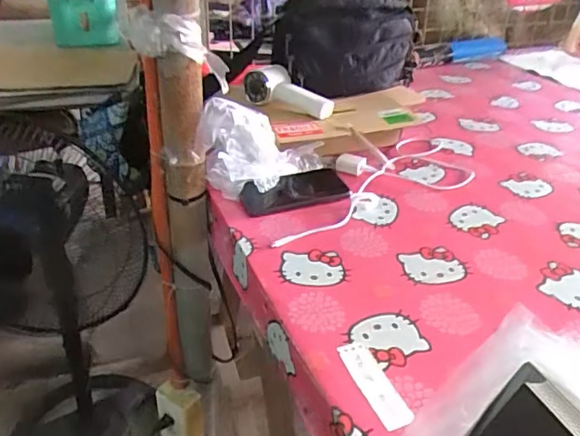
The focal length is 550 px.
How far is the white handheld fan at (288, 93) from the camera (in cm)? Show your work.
Edge pixels: (243, 82), (334, 103)
Real span ≈ 16.1 cm
Apparent span = √((334 - 243)² + (103 - 82)²) = 93 px
Depth = focal length · real span / apparent span = 550 · 16.1 / 93 = 95.2 cm
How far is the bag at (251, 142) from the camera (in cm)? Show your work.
Edge pixels: (194, 147), (317, 146)
Real span ≈ 18.3 cm
Apparent span = √((317 - 194)² + (147 - 146)²) = 123 px
Depth = focal length · real span / apparent span = 550 · 18.3 / 123 = 81.8 cm
